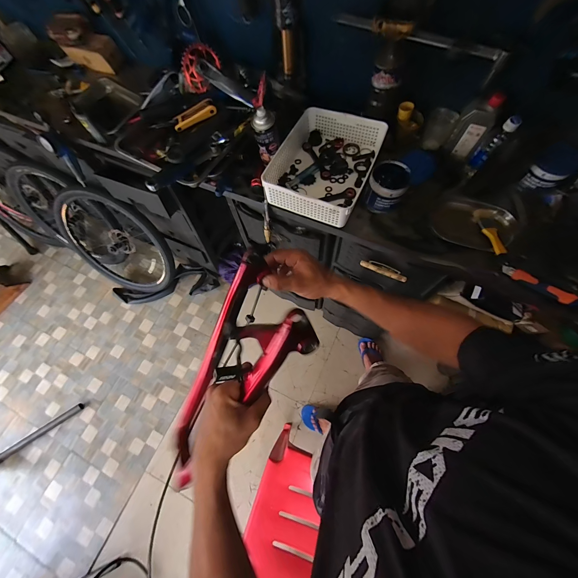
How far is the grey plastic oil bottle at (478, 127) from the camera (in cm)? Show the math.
Edge pixels: (499, 92), (454, 158)
Actual size parallel to the image plane ~ 21.1 cm
Size in the image = sqrt((499 - 454)**2 + (158 - 92)**2) = 80 px
Focal length ~ 260 px
Distance = focal length * actual size / size in the image = 260 * 21.1 / 80 = 68.6 cm
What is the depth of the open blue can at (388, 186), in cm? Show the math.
Edge pixels: (385, 160), (385, 212)
Actual size parallel to the image plane ~ 13.8 cm
Size in the image = 212 - 160 = 52 px
Distance = focal length * actual size / size in the image = 260 * 13.8 / 52 = 69.0 cm
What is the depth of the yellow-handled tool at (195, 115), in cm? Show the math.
Edge pixels: (174, 128), (214, 104)
Actual size parallel to the image plane ~ 13.4 cm
Size in the image = sqrt((214 - 174)**2 + (128 - 104)**2) = 47 px
Distance = focal length * actual size / size in the image = 260 * 13.4 / 47 = 74.1 cm
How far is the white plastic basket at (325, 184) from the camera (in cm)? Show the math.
Edge pixels: (343, 112), (301, 216)
Actual size parallel to the image plane ~ 31.0 cm
Size in the image = sqrt((343 - 301)**2 + (216 - 112)**2) = 112 px
Distance = focal length * actual size / size in the image = 260 * 31.0 / 112 = 72.0 cm
